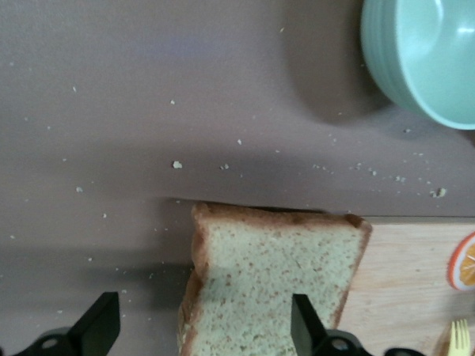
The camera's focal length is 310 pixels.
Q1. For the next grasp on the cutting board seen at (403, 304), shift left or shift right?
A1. Right, no doubt.

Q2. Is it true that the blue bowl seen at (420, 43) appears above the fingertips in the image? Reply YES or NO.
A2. YES.

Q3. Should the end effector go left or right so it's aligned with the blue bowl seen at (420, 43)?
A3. Right, as far as I can tell.

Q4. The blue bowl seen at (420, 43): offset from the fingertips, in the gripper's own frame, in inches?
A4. Shift 5.1in right, 5.8in up and 1.6in forward.

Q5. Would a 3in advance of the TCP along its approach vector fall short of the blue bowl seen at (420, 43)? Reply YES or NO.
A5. NO

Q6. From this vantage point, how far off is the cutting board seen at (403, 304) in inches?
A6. Looks like 10.0in.

